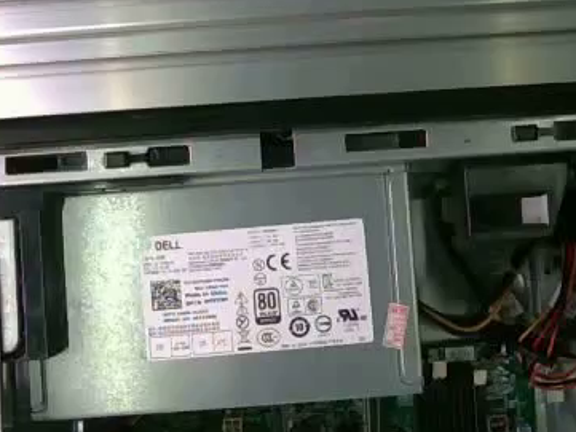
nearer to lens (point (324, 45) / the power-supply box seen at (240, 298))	power-supply box seen at (240, 298)
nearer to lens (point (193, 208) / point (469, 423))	point (193, 208)
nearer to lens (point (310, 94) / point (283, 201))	point (283, 201)
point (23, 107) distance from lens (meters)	0.374
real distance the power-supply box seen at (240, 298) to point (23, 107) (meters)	0.233
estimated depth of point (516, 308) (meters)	0.362
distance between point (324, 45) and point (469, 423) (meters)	0.233
